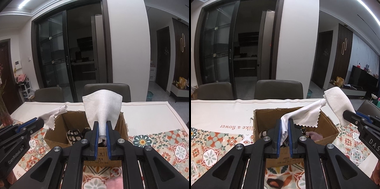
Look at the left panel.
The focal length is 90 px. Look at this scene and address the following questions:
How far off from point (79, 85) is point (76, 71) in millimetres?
732

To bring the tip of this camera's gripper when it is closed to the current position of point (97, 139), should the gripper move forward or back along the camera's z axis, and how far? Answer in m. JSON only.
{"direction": "back", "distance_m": 0.043}

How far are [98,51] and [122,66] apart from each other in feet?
1.659

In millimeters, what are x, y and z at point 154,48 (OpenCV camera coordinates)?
(2274, -1861, 2584)

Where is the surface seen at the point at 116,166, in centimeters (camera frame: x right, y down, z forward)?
(7.4, 25.6, 23.4)

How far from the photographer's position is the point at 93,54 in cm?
335.0

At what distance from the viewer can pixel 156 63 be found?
2.744 meters

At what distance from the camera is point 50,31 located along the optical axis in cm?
127.2

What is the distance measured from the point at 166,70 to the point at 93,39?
2343 mm

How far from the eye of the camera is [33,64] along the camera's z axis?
59.84 inches

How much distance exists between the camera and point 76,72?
3.525 metres

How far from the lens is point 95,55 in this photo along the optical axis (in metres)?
1.503

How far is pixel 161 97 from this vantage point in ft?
6.311

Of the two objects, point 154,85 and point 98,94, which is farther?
point 154,85

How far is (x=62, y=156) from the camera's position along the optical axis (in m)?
0.060

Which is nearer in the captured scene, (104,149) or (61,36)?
(104,149)

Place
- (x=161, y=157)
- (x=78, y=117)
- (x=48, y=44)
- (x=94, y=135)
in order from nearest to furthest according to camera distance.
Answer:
(x=161, y=157), (x=94, y=135), (x=78, y=117), (x=48, y=44)

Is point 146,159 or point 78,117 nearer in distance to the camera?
point 146,159

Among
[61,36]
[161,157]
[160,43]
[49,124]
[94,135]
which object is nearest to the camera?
[161,157]

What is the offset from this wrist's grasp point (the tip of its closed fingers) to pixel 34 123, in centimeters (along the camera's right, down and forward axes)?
(-11.9, 0.5, 0.1)

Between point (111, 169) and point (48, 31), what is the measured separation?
2074mm

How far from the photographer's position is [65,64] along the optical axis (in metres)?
1.544

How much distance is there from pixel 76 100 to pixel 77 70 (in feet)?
6.617

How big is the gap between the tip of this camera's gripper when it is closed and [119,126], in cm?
22.1

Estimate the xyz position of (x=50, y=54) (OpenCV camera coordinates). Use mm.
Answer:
(-887, -793, 1501)

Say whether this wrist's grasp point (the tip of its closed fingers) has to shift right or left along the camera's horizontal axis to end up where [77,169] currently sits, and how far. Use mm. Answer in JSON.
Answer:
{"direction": "left", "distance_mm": 24}

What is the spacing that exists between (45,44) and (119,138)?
198.8 cm
